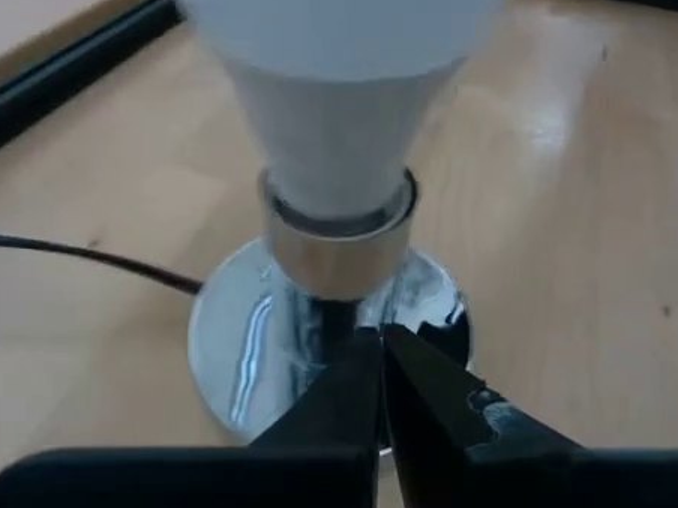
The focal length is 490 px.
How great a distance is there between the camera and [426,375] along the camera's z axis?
0.258 ft

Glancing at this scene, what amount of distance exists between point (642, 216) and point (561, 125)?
7.9cm

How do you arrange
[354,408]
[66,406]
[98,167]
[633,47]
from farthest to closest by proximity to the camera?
1. [633,47]
2. [98,167]
3. [66,406]
4. [354,408]

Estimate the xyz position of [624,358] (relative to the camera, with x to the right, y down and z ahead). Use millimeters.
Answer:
(108, 40, 183)

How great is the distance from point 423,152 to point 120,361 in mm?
181

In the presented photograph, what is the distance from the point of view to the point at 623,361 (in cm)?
18.2

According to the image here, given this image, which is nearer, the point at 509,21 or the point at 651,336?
the point at 651,336

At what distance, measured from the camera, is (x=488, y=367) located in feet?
0.581

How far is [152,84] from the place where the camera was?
29.5 cm

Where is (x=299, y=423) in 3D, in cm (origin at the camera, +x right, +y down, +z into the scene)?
(-0.5, 2.2, 6.3)

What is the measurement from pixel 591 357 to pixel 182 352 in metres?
0.153

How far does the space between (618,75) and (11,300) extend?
0.380 m

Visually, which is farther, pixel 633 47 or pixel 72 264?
pixel 633 47

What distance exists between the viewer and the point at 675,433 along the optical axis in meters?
0.164

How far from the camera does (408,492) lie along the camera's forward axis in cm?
8.2

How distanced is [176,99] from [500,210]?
0.635ft

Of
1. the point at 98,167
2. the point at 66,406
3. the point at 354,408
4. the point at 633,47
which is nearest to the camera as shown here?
the point at 354,408

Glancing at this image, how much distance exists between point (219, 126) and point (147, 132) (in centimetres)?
3.8

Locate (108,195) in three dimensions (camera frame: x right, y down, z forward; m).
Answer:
(-0.109, -0.028, 0.227)

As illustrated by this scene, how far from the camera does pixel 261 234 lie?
0.215m

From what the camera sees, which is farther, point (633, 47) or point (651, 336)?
point (633, 47)

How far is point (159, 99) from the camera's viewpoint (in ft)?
0.932

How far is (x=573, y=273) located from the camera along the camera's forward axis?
0.211 m
